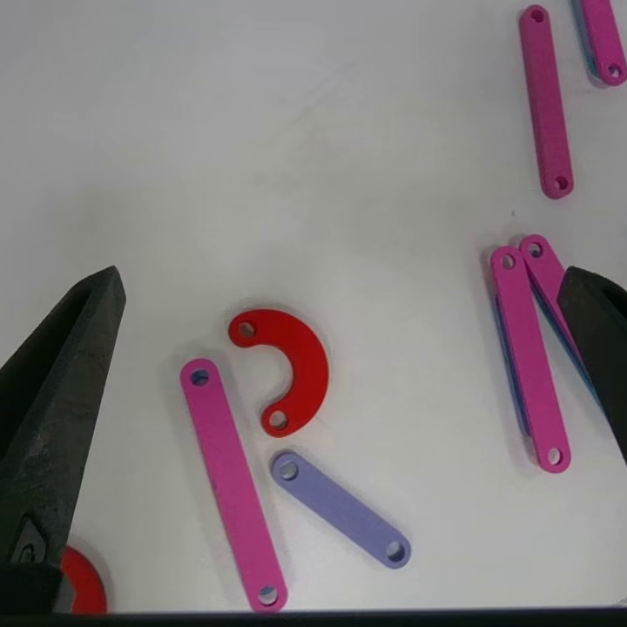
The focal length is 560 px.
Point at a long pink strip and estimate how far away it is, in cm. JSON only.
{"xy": [537, 399], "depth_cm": 31.3}
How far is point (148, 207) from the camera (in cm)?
30.4
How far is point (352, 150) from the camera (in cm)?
32.9
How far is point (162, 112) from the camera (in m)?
0.314
